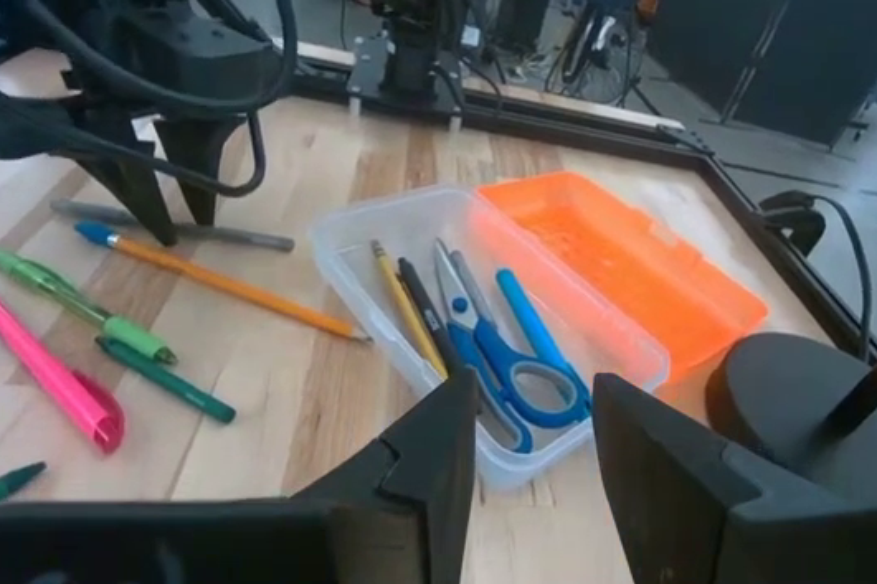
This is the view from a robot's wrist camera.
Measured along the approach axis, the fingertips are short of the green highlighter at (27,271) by 183 millimetres.
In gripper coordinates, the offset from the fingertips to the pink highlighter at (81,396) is 194 millimetres to the left, 70 millimetres down and 115 millimetres forward.
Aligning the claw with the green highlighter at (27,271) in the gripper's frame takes 262 millimetres to the left and 32 millimetres down.
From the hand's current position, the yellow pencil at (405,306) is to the left.
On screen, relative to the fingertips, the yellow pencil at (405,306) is higher.
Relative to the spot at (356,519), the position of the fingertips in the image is higher.
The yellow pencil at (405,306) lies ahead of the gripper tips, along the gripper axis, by 215 millimetres.
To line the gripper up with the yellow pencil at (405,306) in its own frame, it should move 61 millimetres to the left and 65 millimetres down.
